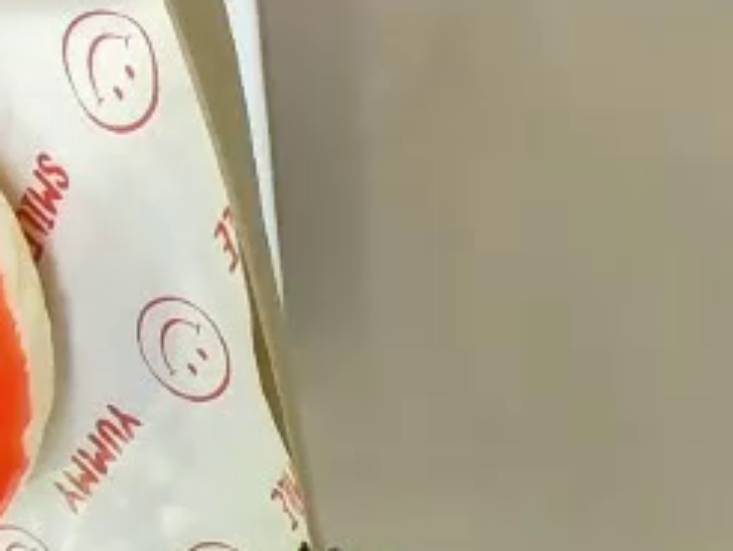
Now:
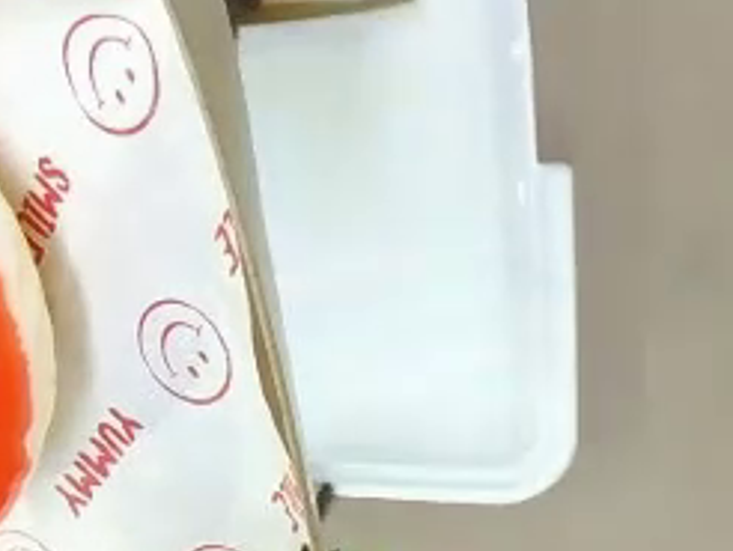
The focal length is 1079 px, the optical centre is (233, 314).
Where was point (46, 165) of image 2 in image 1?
moved
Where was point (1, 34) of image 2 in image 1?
moved
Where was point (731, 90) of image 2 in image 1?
out of view
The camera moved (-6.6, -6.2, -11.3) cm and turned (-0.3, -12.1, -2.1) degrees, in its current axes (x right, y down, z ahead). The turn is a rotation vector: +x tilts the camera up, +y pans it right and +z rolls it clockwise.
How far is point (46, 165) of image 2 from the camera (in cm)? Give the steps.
In image 1: it moved, so can't triangulate
Depth by eye ≈ 16.9 cm
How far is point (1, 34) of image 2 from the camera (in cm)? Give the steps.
In image 1: it moved, so can't triangulate
Depth by eye ≈ 16.3 cm
